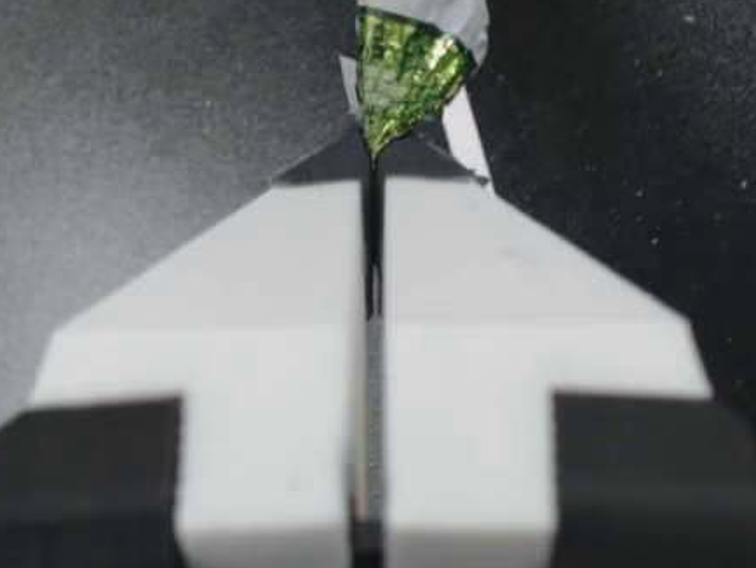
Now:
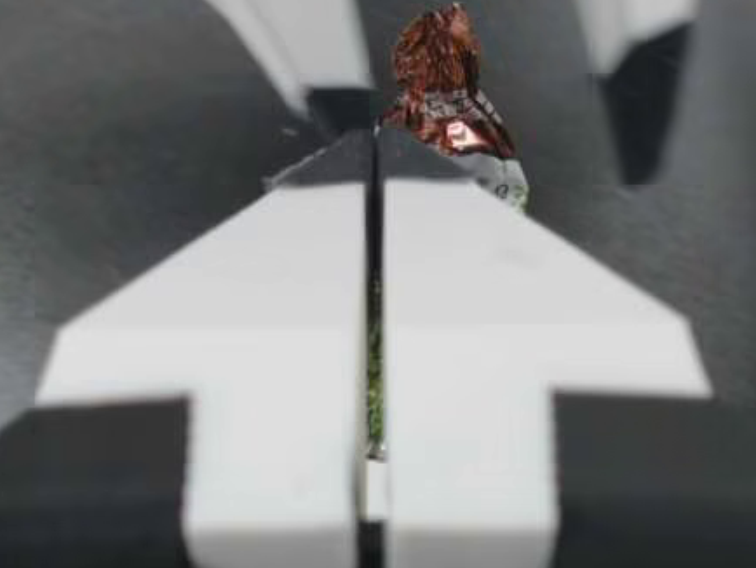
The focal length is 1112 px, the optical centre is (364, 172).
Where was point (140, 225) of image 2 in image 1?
[205, 43]
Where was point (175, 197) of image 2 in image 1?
[230, 6]
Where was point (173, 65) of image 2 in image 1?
out of view
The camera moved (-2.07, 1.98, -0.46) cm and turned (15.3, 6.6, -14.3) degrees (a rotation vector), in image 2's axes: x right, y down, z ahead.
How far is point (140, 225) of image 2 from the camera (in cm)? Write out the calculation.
In image 1: (205, 43)
Lens distortion: small
Without the rotation = (205, 43) rotated by (-15.3, -6.6, 14.3) degrees = (73, 287)
Parallax in x = 73 - 140 = -67 px
Pixels from centre = 73 - 364 = -291 px
Depth = (focal length * move right - pixels from centre * move ahead) / parallax = (1112 * (-2.07) - (-291) * (-0.46)) / (-67) = (-2301.84 - 133.86) / (-67) = -2435.7 / (-67) = 36.4 cm
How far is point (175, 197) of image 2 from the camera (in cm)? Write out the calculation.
In image 1: (230, 6)
Lens distortion: small
Without the rotation = (230, 6) rotated by (-15.3, -6.6, 14.3) degrees = (109, 257)
Parallax in x = 109 - 175 = -66 px
Pixels from centre = 109 - 364 = -255 px
Depth = (focal length * move right - pixels from centre * move ahead) / parallax = (1112 * (-2.07) - (-255) * (-0.46)) / (-66) = (-2301.84 - 117.3) / (-66) = -2419.14 / (-66) = 36.7 cm
